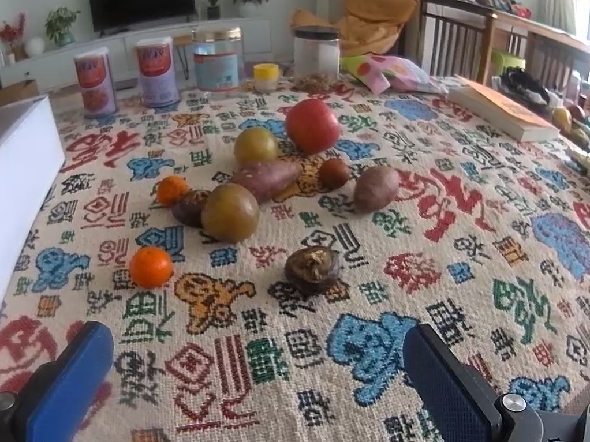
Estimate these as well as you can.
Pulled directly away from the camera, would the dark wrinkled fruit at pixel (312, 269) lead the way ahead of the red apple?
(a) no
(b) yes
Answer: (a) no
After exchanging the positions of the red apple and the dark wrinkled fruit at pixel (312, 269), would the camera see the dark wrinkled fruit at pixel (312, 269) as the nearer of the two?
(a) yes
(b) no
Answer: (b) no
